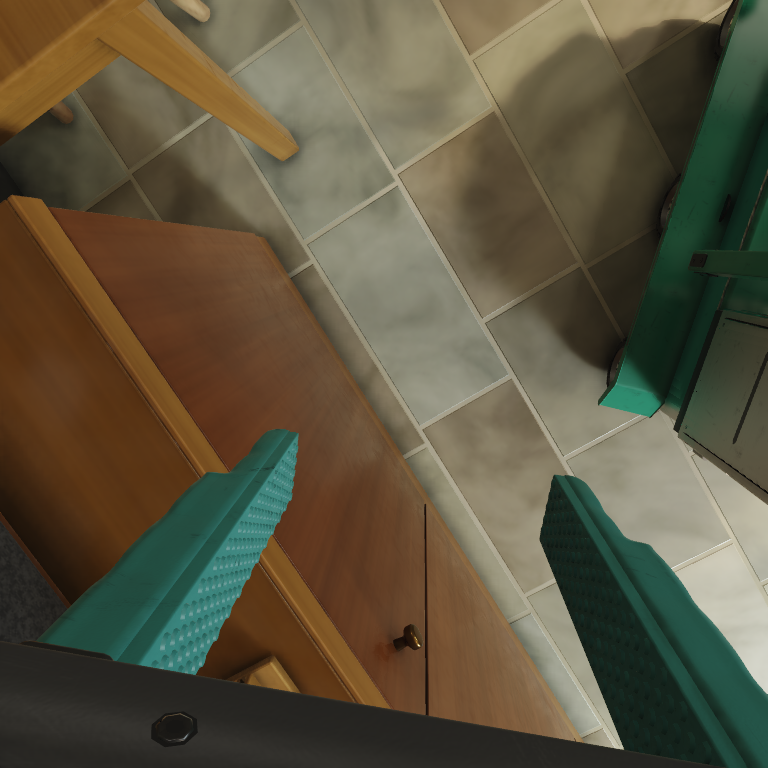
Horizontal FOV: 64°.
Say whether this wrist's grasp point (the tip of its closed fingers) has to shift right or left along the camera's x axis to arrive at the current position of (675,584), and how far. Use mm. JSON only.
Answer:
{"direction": "right", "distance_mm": 53}

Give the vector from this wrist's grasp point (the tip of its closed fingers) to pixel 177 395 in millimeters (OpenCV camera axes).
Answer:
(-176, -25, 281)

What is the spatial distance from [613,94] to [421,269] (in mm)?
435

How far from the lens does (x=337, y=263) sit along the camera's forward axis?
1126mm

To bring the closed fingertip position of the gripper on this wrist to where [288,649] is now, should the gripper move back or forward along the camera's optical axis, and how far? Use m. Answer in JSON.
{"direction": "forward", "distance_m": 0.274}

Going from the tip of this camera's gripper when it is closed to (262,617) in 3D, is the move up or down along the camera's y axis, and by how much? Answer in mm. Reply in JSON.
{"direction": "down", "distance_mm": 147}

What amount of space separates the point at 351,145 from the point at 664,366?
2.135ft

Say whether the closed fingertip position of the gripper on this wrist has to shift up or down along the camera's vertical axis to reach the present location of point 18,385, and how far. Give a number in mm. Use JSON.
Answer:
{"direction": "up", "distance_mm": 33}

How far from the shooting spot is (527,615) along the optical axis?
124.9 cm

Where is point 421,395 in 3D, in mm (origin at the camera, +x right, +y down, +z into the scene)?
(72, 22, 1168)

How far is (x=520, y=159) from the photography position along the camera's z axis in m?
1.070

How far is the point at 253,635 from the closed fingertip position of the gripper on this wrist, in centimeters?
33.8

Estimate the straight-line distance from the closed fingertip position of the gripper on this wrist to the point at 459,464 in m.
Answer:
1.003

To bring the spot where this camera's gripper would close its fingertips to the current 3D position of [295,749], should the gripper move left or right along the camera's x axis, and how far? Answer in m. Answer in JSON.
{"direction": "left", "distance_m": 0.021}

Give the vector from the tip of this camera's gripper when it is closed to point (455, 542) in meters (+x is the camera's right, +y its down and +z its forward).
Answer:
(0.129, 0.278, 1.000)

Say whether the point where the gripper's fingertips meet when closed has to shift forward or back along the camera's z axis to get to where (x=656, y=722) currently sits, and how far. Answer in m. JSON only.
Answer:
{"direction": "back", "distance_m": 0.097}

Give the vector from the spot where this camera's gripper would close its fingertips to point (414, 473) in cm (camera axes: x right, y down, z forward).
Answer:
(4.8, 14.1, 99.6)

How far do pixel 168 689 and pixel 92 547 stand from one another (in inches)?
18.00

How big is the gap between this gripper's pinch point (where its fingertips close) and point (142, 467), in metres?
0.316

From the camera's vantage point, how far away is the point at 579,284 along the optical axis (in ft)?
3.632
